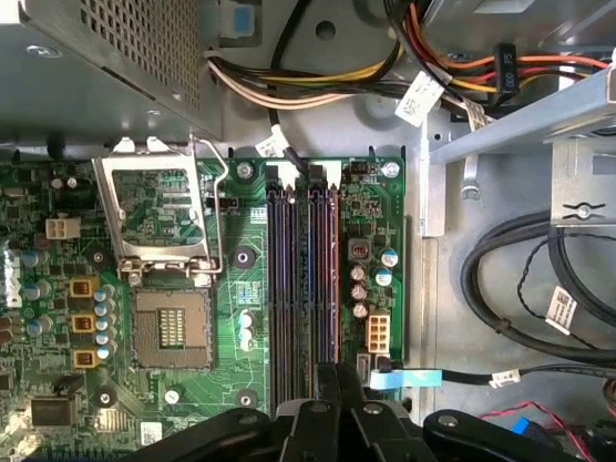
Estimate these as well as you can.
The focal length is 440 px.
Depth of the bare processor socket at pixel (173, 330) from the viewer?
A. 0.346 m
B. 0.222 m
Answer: B. 0.222 m
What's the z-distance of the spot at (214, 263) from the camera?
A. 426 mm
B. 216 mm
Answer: B. 216 mm
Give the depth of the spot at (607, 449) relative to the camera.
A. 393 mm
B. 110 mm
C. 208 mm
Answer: C. 208 mm
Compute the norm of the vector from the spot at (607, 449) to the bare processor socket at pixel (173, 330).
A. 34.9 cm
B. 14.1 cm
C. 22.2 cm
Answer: C. 22.2 cm
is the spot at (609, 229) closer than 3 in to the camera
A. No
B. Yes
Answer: A. No
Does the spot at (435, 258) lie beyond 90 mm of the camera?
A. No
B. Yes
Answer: B. Yes
